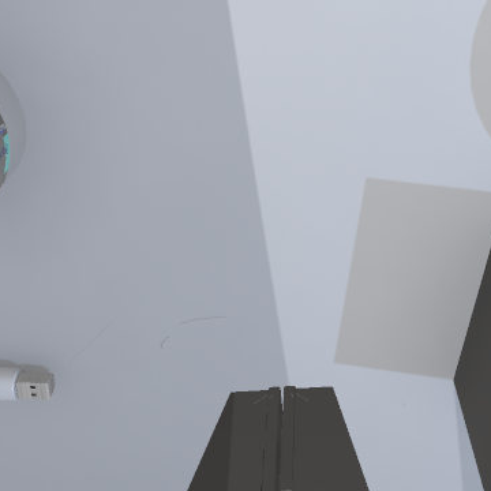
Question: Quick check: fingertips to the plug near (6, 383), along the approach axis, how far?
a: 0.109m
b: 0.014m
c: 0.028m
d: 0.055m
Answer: a

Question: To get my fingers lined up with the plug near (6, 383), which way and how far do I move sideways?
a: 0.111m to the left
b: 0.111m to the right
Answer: a

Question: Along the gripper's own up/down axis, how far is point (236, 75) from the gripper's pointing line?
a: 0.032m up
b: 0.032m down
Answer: a

